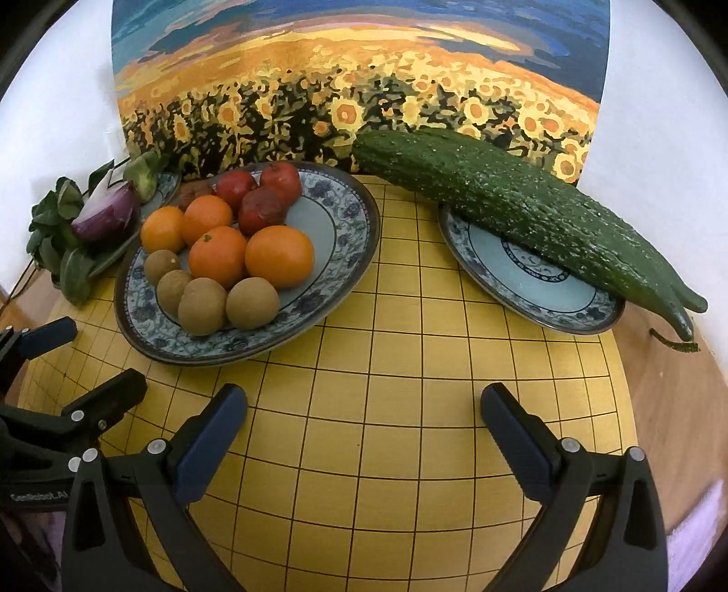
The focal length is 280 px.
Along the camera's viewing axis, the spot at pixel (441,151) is 140 mm out.
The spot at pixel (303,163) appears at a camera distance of 197 mm.
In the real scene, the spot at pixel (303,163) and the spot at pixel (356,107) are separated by 64 mm, point to point.
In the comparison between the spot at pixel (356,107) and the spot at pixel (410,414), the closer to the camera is the spot at pixel (410,414).
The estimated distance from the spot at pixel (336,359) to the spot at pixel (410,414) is 41 mm.
